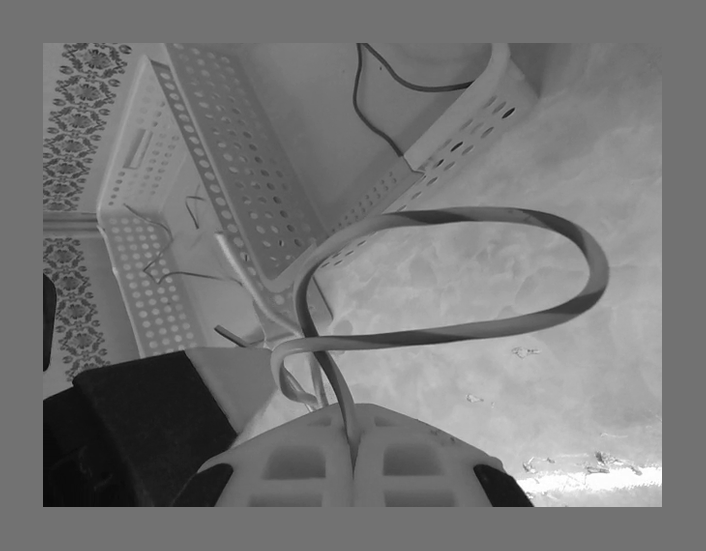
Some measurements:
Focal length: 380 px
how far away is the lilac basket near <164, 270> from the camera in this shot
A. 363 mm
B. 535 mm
B
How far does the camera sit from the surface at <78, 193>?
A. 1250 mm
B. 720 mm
B
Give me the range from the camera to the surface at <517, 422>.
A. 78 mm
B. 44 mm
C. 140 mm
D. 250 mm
D
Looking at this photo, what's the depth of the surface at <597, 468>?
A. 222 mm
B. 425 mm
A
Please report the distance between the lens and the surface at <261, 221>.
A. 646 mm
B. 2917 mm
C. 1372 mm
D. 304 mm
D
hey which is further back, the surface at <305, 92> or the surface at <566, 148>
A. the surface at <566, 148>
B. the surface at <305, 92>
B
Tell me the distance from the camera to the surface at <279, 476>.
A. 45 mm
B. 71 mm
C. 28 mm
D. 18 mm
B
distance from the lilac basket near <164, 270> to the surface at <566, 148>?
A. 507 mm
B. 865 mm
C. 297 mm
A
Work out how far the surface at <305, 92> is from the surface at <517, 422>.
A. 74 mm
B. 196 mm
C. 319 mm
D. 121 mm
C
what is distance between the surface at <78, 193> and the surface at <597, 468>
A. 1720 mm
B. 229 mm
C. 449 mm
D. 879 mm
D
